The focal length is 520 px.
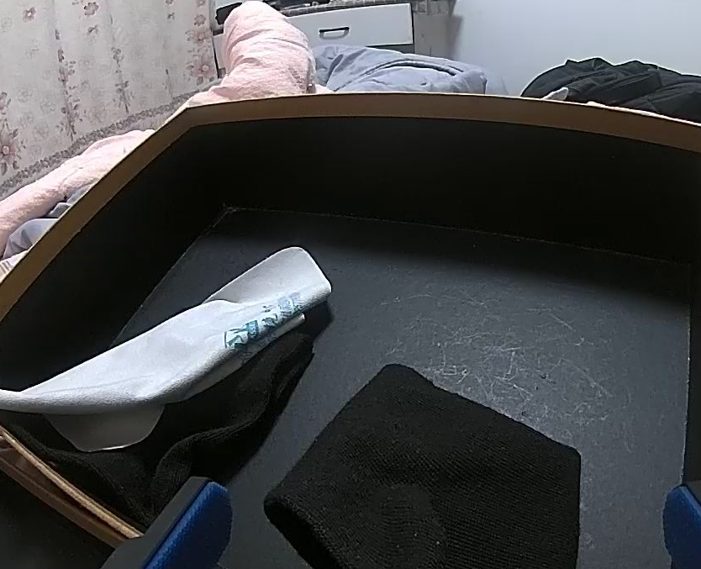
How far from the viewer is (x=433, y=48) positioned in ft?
6.00

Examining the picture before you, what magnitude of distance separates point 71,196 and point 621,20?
6.447 feet

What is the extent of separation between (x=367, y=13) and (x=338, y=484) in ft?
6.03

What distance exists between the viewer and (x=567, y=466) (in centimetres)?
15.6

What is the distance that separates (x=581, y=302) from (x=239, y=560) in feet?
0.63

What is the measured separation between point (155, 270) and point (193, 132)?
93 millimetres

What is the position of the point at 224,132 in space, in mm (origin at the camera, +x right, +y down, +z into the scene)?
(-84, -98, 318)

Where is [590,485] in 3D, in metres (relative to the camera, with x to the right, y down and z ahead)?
(0.086, 0.073, 0.163)

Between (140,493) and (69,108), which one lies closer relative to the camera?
(140,493)

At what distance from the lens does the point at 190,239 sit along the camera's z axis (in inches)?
13.48

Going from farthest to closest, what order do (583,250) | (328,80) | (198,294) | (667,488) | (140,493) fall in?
(328,80), (198,294), (583,250), (140,493), (667,488)

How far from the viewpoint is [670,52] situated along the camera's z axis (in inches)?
62.34

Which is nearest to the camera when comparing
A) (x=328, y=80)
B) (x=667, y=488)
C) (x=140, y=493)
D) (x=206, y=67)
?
(x=667, y=488)

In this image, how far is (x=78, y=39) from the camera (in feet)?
4.54

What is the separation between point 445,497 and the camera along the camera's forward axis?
0.14m

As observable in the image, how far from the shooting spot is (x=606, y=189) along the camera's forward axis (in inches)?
8.93

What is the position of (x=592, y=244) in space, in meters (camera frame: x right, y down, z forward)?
(0.127, -0.024, 0.252)

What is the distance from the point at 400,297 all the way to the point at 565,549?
0.495 ft

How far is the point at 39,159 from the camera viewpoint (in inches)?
54.52

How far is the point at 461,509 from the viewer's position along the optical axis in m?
0.14

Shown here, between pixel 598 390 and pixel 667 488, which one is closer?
pixel 667 488

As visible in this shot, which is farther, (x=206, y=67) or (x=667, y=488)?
(x=206, y=67)

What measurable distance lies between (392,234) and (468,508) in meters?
0.18
